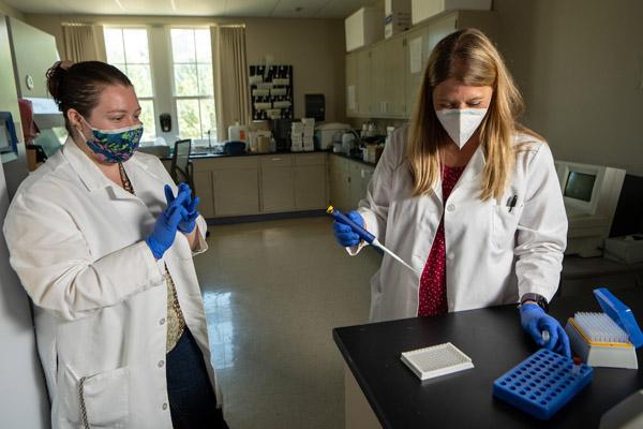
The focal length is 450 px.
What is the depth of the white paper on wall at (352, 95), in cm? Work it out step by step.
Edge pixels: (351, 85), (352, 109)
Physical size ≈ 29.3 cm
Size in pixels = √((352 − 351)² + (109 − 85)²) = 24 px
Depth = focal length × physical size ÷ size in pixels = 450 × 29.3 ÷ 24 = 549.4 cm
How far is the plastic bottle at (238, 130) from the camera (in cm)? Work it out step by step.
Edge pixels: (237, 122), (237, 141)
Physical size ≈ 24.0 cm
Size in pixels = 141 − 122 = 19 px
Depth = focal length × physical size ÷ size in pixels = 450 × 24.0 ÷ 19 = 568.4 cm
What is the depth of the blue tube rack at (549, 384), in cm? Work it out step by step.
Edge pixels: (493, 394), (592, 369)
Physical size ≈ 17.8 cm
Size in pixels = √((592 − 493)² + (394 − 369)²) = 102 px
Depth = focal length × physical size ÷ size in pixels = 450 × 17.8 ÷ 102 = 78.5 cm
